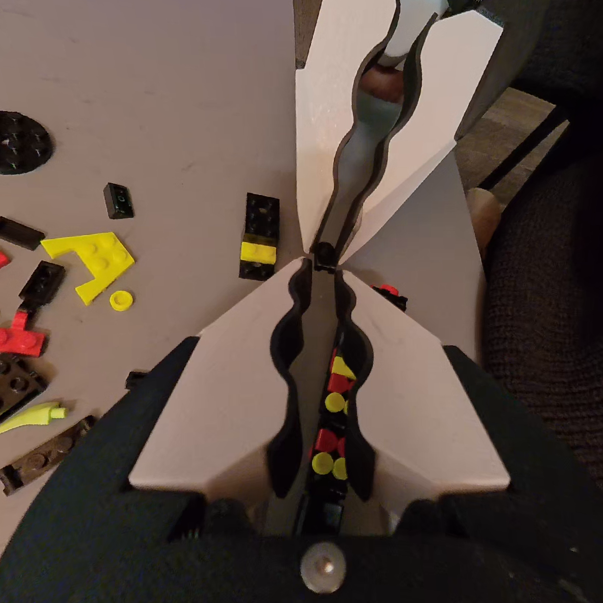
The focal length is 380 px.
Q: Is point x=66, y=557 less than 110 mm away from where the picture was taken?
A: yes
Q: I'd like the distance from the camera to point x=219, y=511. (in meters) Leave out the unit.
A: 0.060
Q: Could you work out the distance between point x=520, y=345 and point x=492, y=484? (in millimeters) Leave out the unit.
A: 149
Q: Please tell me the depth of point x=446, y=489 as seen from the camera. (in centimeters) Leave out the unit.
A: 6.1
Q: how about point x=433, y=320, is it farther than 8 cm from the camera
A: yes
